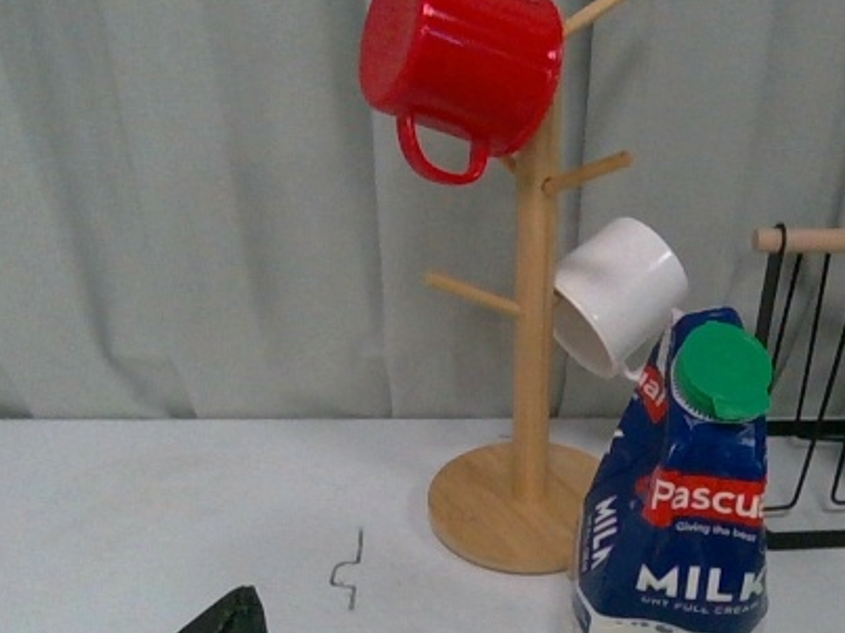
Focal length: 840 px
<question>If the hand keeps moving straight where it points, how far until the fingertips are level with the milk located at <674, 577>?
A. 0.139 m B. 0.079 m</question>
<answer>A</answer>
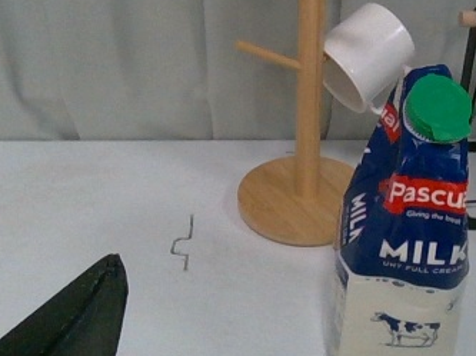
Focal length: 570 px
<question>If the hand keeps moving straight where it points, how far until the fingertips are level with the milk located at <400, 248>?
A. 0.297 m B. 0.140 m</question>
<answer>B</answer>
